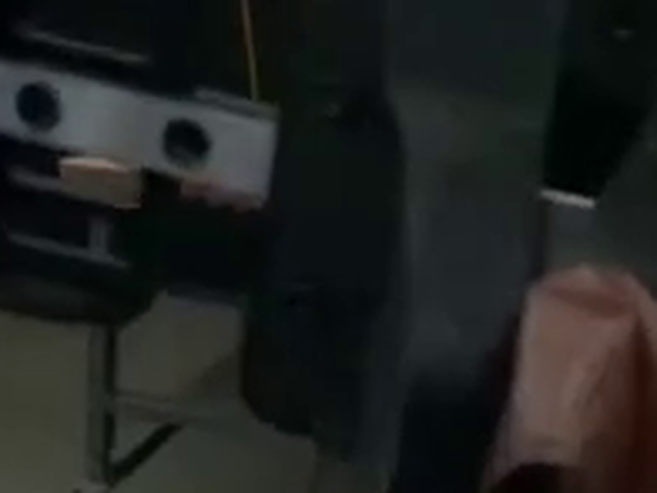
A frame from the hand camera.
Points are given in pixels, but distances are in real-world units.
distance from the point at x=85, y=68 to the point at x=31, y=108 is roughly 1.0 cm
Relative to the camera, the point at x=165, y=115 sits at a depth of 14.3 cm.
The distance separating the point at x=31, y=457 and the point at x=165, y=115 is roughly 335.6 cm.
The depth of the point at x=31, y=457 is 332.5 cm.
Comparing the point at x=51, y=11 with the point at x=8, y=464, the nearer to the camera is the point at x=51, y=11.
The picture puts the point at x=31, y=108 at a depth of 14.6 cm.
